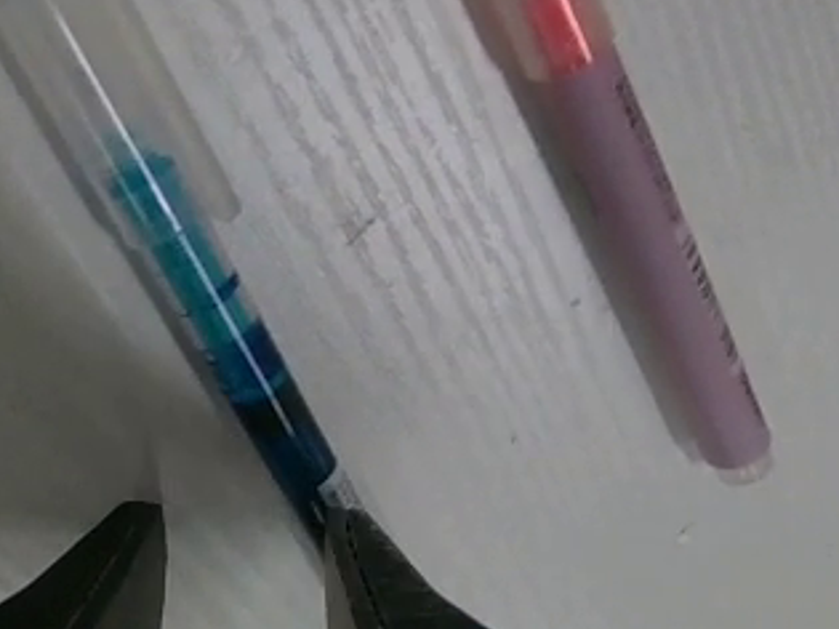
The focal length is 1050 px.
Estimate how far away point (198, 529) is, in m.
0.15
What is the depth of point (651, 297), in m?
0.15
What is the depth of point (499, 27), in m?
0.14
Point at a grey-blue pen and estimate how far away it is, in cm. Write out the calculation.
Pixel: (139, 155)
Endpoints: (124, 244), (227, 189)
Size in pixels = sqrt((227 - 124)^2 + (244 - 189)^2) = 117 px
Actual size: about 1.5 cm
Depth = focal length * actual size / size in pixels = 1050 * 1.5 / 117 = 13.5 cm
